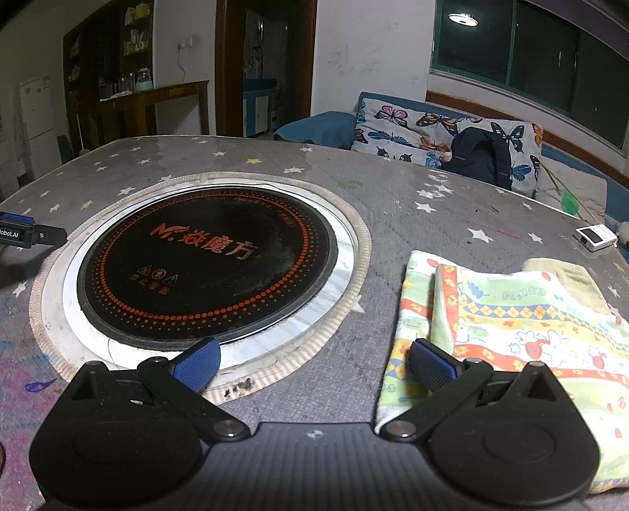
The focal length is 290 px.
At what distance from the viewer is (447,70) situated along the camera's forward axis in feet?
6.005

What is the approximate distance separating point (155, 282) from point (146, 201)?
0.159 meters

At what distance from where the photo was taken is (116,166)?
0.412 metres

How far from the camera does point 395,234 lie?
259mm

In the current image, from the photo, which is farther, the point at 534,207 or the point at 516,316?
the point at 534,207

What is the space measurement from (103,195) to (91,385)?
34.9cm

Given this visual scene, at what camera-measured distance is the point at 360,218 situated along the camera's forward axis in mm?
277

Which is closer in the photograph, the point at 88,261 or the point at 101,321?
the point at 101,321

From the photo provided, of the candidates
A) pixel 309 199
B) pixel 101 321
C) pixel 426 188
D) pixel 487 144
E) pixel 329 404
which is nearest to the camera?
pixel 329 404

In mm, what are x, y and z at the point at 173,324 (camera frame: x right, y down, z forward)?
(-87, 34, 166)

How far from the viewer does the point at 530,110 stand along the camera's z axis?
4.938 ft

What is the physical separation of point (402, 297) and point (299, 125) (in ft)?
4.053

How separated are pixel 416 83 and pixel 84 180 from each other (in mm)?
1868

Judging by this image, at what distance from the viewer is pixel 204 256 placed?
8.76 inches

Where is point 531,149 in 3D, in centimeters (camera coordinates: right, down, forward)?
(126.5, -69.0, 122.5)

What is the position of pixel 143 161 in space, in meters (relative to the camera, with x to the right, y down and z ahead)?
(-0.293, -0.186, 0.418)

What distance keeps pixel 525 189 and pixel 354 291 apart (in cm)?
173.1

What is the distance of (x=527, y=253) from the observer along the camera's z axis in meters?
0.252

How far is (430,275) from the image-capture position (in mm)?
192

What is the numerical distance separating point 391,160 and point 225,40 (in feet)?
7.269

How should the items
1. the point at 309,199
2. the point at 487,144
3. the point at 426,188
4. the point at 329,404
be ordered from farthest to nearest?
the point at 487,144, the point at 426,188, the point at 309,199, the point at 329,404

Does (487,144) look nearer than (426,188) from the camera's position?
No

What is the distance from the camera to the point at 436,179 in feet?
1.309
